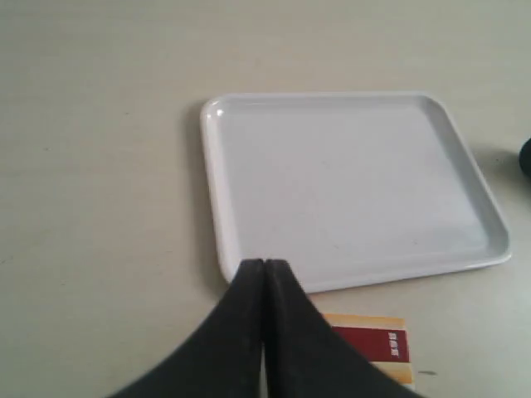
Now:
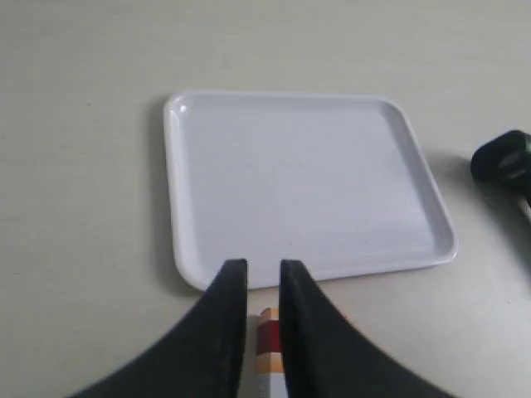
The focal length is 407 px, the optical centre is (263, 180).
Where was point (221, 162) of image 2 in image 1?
[260, 165]
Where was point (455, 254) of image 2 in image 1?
[511, 254]
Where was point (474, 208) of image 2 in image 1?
[527, 205]
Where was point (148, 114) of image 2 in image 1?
[186, 119]
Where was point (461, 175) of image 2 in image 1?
[511, 170]
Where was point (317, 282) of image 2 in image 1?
[365, 286]
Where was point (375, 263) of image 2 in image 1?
[425, 265]
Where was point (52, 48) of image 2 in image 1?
[91, 59]
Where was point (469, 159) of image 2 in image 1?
[517, 153]
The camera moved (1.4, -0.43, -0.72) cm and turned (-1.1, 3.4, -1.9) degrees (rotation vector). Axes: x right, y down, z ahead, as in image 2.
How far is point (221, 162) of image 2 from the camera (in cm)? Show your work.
Same point in image 1: (260, 165)
Lens distortion: small
Corrected for the turn = (260, 165) rotated by (1.1, -3.4, 1.9) degrees = (236, 157)
Shift in x = 236 - 221 = 15 px
Pixels from centre = 236 - 263 = -27 px
Depth = (focal length · move right - pixels from centre · move ahead) / shift = (407 · 1.4 - (-27) · (-0.72)) / 15 = (569.8 - 19.44) / 15 = 550.36 / 15 = 36.7 cm
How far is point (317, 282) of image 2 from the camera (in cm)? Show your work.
Same point in image 1: (365, 286)
Lens distortion: small
Corrected for the turn = (365, 286) rotated by (1.1, -3.4, 1.9) degrees = (336, 279)
Shift in x = 336 - 317 = 19 px
Pixels from centre = 336 - 263 = 73 px
Depth = (focal length · move right - pixels from centre · move ahead) / shift = (407 · 1.4 - 73 · (-0.72)) / 19 = (569.8 - (-52.56)) / 19 = 622.36 / 19 = 32.8 cm
